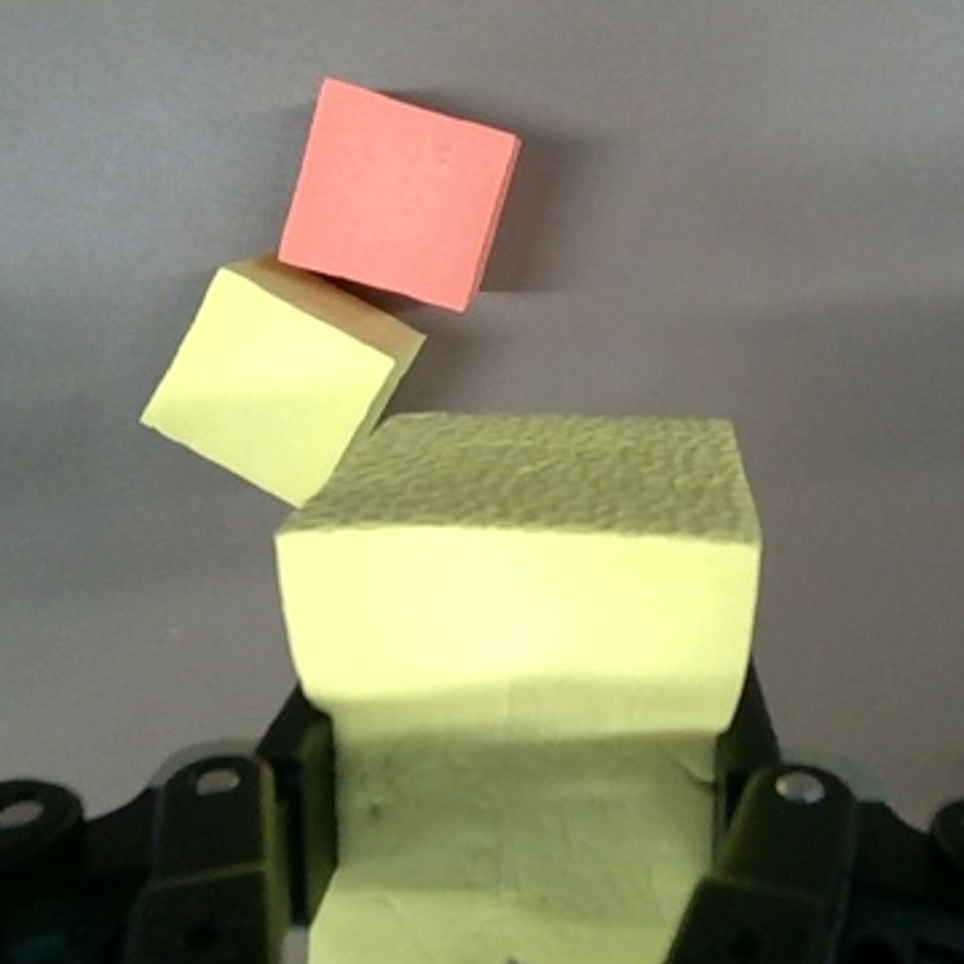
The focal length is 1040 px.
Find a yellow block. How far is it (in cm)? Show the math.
Location: (523, 593)
Edges: (306, 690), (737, 690)
Apparent span = 737 - 306 = 431 px
Physical span: about 5.3 cm
Distance from the camera = focal length * physical span / apparent span = 1040 * 5.3 / 431 = 12.8 cm
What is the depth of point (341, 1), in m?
0.374
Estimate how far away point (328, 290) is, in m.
0.372
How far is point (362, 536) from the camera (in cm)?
12.3
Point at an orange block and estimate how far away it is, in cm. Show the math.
Location: (405, 183)
Edges: (301, 169), (495, 223)
Apparent span = sqrt((495 - 301)^2 + (223 - 169)^2) = 201 px
Physical span: about 6.3 cm
Distance from the camera = focal length * physical span / apparent span = 1040 * 6.3 / 201 = 32.6 cm
